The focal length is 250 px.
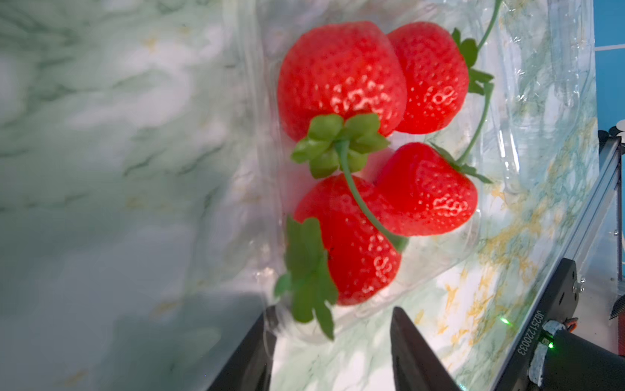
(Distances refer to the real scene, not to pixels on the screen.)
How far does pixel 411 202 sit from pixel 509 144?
14.6cm

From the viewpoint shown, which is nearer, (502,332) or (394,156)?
(394,156)

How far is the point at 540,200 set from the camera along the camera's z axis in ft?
0.742

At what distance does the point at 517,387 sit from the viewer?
0.221 metres

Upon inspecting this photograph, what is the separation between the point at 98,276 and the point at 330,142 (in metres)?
0.073

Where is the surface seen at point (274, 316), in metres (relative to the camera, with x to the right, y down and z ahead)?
(-0.014, 0.044, 0.102)

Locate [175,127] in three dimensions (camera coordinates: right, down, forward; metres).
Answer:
(-0.041, -0.019, 0.077)

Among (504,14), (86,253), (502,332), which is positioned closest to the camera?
(86,253)

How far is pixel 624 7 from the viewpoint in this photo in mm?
270

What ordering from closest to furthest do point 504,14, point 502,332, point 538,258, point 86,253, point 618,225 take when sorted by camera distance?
point 86,253
point 504,14
point 502,332
point 538,258
point 618,225

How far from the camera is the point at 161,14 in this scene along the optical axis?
0.071 m

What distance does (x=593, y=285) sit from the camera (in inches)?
13.95

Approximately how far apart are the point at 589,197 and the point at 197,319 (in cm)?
45.5

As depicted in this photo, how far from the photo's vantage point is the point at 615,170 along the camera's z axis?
0.358 metres

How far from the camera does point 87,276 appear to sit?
0.073m

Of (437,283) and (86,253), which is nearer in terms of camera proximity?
(86,253)

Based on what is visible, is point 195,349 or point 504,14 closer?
point 195,349

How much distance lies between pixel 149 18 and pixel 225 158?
4.1cm

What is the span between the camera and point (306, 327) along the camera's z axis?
0.365 ft

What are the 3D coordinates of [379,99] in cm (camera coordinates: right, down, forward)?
(2.0, -2.7, 7.3)

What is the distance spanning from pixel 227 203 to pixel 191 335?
43 mm

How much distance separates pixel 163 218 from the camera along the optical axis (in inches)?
3.14

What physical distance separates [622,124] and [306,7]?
515 mm
